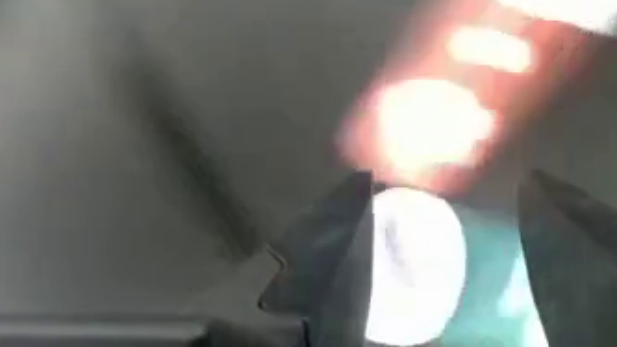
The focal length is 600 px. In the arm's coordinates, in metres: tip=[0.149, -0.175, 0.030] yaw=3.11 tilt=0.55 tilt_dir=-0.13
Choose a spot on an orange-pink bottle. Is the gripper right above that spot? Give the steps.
Orange-pink bottle: at (488, 58)
Where the gripper would land: (519, 125)
Error right in the image ≈ -0.008 m
Error up in the image ≈ 0.017 m
Image right, in the arm's axes = (cos(yaw), sin(yaw)) = (cos(3.11), sin(3.11)) = (-1.000, 0.032)
Image up, in the arm's axes = (-sin(yaw), cos(yaw)) = (-0.032, -1.000)
Move = error right × image right + error up × image up = -0.008 × (-1.000, 0.032) + 0.017 × (-0.032, -1.000) = (0.007, -0.017) m
New position = tip + move = (0.149, -0.175) + (0.007, -0.017) = (0.156, -0.192) m
Distance to move = √(0.007² + (-0.017)²) = 0.018 m
Lined up (within 0.02 m)? 0.018 < 0.02, so yes
